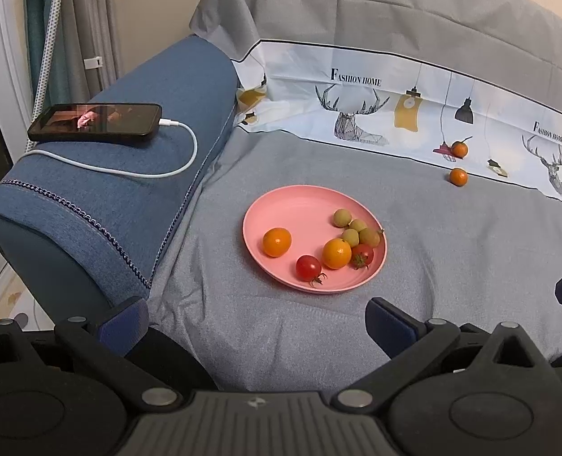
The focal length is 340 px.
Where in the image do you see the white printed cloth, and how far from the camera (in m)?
(357, 99), 0.733 m

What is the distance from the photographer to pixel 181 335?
340mm

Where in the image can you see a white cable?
[194,141]

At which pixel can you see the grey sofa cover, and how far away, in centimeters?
[469, 269], 45.0 centimeters

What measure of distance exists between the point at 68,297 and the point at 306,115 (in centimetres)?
61.5

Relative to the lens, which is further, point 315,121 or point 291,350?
point 315,121

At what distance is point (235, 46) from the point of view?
660 millimetres

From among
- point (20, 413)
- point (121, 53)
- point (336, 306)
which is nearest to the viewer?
point (20, 413)

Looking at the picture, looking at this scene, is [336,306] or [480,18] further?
[480,18]

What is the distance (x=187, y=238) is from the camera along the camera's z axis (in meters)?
0.424

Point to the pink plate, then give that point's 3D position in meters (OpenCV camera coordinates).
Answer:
[303, 206], at (0.035, -0.032, 0.504)

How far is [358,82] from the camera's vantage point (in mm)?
718

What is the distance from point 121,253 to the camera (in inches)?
11.20

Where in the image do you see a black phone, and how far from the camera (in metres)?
(95, 122), 0.328 metres

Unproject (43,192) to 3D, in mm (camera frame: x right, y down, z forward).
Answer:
(-220, -32, 251)

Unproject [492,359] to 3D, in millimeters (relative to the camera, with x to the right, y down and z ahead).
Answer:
(56, 34, 69)

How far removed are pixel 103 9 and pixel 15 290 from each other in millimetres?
931

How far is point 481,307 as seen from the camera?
0.399m

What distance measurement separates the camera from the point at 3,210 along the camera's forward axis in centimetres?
22.9

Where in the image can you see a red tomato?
(308, 268)

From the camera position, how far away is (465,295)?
0.412 metres

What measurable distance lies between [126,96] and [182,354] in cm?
35.6

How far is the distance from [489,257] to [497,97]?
1.658 feet
